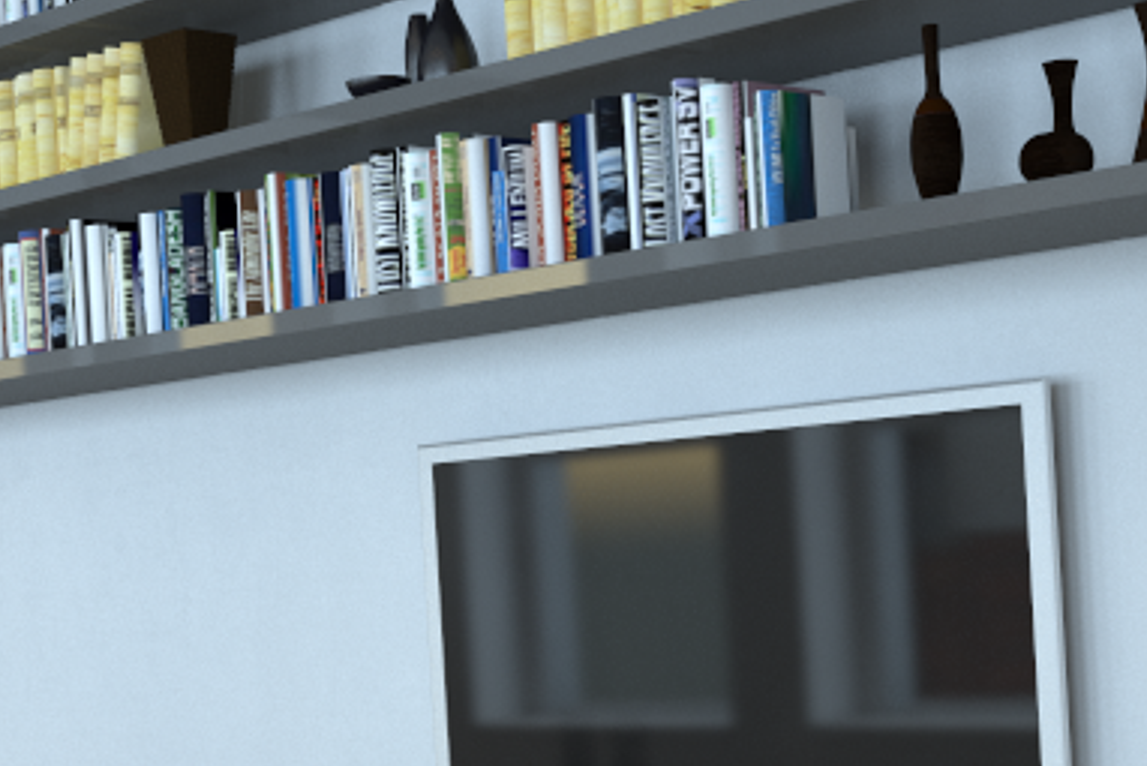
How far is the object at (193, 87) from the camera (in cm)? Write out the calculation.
Endpoints: (187, 29), (187, 141)
Real span ≈ 20.0 cm
Span in the image = 141 - 29 = 112 px
Focal length ≈ 2660 px
Depth = focal length · real span / span in the image = 2660 · 20.0 / 112 = 475.0 cm
